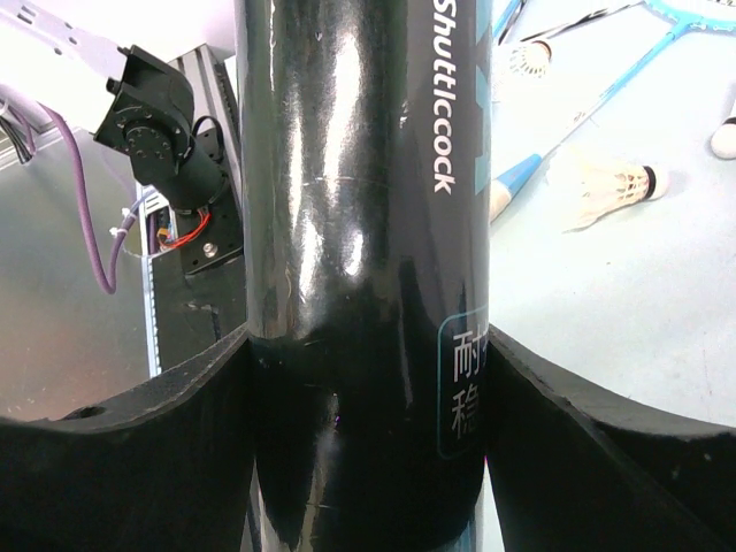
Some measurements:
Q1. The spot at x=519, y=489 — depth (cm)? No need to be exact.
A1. ~10 cm

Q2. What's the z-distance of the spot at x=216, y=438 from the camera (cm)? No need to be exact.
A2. ~9 cm

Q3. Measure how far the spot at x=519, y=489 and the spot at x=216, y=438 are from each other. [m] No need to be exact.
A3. ~0.07 m

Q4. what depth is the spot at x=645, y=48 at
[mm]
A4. ~429 mm

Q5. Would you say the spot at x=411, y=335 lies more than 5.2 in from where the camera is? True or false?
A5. False

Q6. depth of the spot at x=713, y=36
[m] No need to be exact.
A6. ~0.41 m

